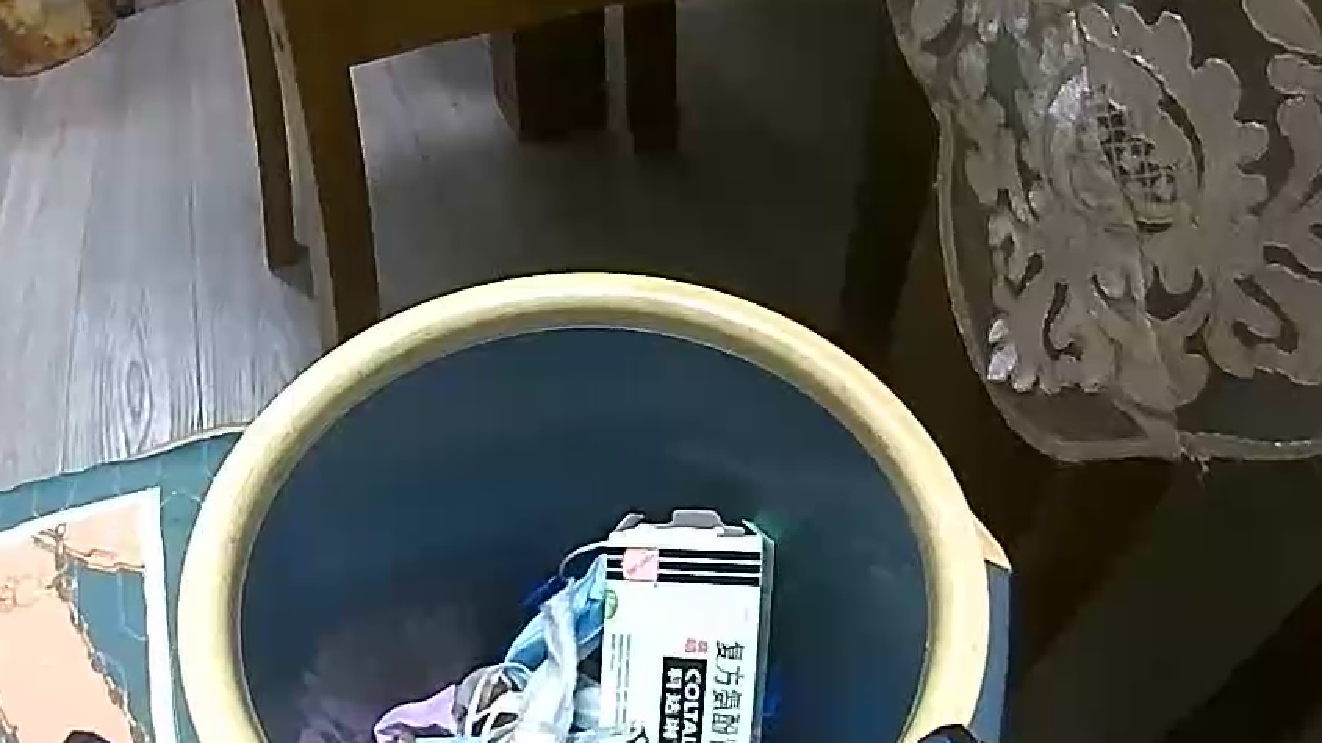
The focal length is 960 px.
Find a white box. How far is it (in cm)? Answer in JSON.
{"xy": [689, 582], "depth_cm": 41.3}
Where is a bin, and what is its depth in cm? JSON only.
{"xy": [490, 427], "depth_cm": 41.2}
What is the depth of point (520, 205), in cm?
85.9
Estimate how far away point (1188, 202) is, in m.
0.199
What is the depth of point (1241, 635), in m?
0.533
